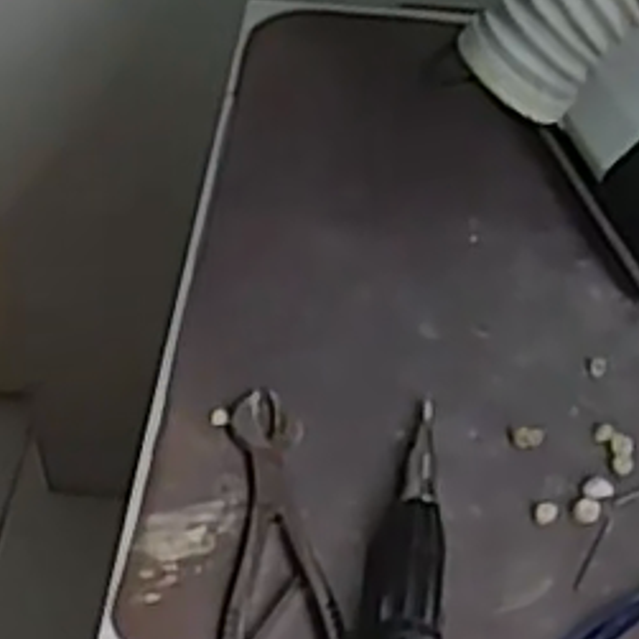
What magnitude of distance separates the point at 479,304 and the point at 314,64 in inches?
8.58

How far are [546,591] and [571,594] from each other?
11 millimetres

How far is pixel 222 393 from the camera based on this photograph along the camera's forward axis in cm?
72.2

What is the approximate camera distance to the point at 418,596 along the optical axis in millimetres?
601

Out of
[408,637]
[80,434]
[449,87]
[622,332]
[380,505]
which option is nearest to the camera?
[408,637]

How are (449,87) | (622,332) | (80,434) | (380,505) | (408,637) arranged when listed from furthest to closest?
(80,434) → (449,87) → (622,332) → (380,505) → (408,637)

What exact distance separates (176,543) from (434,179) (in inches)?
10.73

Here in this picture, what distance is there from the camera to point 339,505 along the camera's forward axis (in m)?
0.669

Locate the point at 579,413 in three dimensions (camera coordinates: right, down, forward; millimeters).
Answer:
(127, 46, 705)

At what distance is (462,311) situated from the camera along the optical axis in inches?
30.03

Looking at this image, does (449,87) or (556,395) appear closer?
(556,395)

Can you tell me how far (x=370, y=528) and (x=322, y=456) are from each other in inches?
1.98

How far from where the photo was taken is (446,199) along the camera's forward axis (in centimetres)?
81.4

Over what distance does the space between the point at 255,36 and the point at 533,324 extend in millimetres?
296

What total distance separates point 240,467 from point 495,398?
12.9 centimetres

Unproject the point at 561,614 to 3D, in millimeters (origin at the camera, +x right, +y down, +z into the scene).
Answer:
(106, 129, 629)

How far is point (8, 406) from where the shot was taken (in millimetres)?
1830

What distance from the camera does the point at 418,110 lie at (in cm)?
85.1

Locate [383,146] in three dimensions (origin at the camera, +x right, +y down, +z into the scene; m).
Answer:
(0.036, -0.097, 0.834)

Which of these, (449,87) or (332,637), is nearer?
(332,637)

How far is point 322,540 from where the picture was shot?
655mm

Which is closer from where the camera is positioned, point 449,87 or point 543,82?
point 543,82

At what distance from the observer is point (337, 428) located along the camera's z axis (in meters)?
0.698
